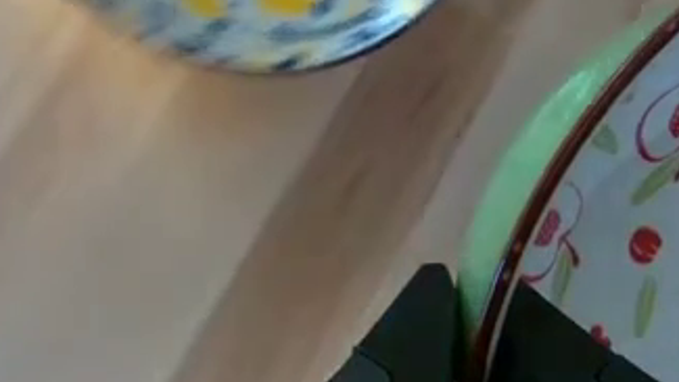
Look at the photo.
Guess how far the point at x=107, y=209 is from the lens.
=> 20.2 cm.
I want to know how far the point at x=412, y=330 is from the point at x=184, y=259.
=> 13.9 cm.
Given the point at x=28, y=211 and the point at x=629, y=293, return the one closer to the camera.
=> The point at x=629, y=293.
Tell me whether the point at x=412, y=330 is closer to the camera than the point at x=184, y=259.
=> Yes.
the depth at the point at x=343, y=32?
=> 18.0 cm.
I'd like the distance from the camera to the point at x=49, y=345.
=> 19.5 cm.
